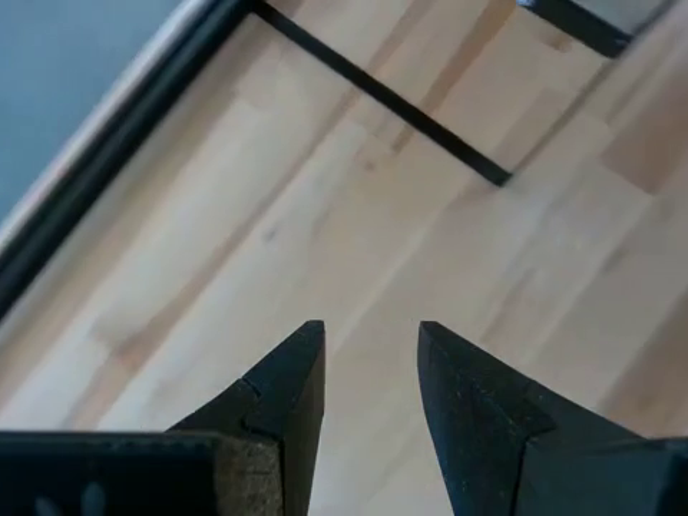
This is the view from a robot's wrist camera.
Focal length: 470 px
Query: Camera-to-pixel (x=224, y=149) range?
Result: ~301 mm.
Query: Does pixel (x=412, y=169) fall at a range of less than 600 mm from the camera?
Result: Yes.
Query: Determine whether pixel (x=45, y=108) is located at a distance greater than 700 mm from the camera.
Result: Yes.
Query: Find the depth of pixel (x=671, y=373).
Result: ~261 mm.
